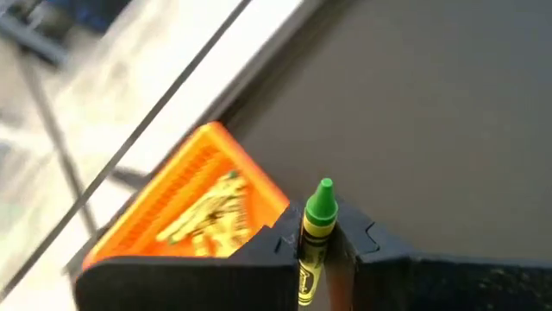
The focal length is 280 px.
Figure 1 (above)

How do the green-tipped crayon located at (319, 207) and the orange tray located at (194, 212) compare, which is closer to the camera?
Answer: The green-tipped crayon.
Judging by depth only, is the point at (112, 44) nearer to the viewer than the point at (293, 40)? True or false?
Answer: False.
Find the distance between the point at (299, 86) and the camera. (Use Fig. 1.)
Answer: 0.252 meters.
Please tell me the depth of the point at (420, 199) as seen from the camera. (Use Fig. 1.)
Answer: 0.186 meters.
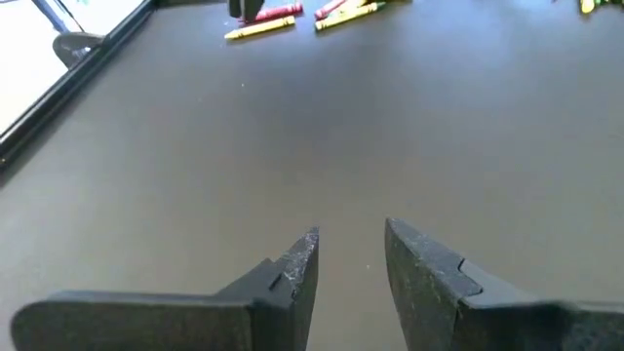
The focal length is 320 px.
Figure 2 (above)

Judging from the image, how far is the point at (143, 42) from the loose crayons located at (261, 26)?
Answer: 0.183 meters.
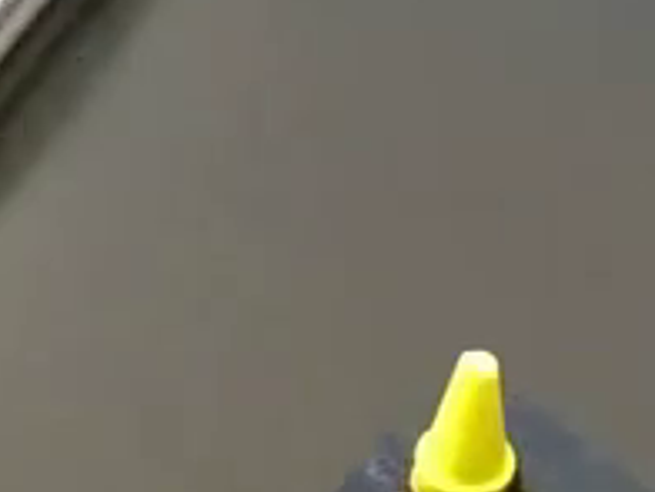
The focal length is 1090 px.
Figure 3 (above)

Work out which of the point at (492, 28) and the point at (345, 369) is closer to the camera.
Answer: The point at (345, 369).
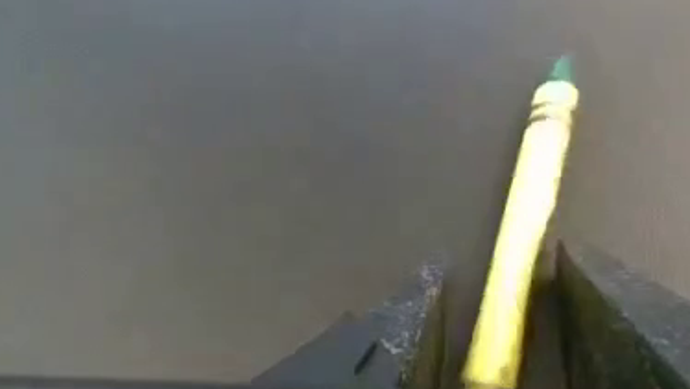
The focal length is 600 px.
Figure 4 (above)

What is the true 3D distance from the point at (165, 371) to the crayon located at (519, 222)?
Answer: 0.065 meters.
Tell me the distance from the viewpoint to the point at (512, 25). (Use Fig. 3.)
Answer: 0.321 meters.
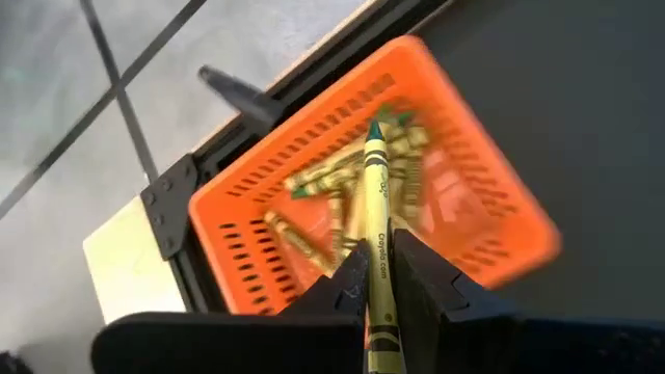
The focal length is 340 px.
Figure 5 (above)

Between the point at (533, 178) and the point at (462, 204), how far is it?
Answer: 0.039 meters.
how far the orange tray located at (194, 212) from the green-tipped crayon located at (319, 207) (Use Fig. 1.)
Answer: 0.186 meters.
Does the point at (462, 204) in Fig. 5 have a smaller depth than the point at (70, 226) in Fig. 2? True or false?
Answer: True.
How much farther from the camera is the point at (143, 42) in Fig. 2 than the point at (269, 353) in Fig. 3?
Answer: 0.165 meters.
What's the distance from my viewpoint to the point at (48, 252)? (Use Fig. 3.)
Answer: 0.319 meters.
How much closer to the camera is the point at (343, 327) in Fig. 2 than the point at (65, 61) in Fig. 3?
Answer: 0.196 meters.
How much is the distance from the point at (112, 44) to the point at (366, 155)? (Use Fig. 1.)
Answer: 2.410 meters.
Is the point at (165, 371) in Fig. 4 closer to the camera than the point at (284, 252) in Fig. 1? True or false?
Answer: False.
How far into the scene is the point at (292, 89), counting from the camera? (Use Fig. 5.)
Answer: 0.226 meters.
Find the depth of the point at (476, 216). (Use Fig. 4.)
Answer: 0.115 meters.
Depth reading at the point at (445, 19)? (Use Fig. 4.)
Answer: 0.144 meters.
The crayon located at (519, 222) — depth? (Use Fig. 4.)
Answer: 0.107 meters.
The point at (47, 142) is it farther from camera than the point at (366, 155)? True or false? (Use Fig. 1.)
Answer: True.
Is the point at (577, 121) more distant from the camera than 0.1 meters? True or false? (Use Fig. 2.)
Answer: True.
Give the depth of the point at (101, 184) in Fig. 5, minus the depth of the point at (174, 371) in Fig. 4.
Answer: 1.363 meters.
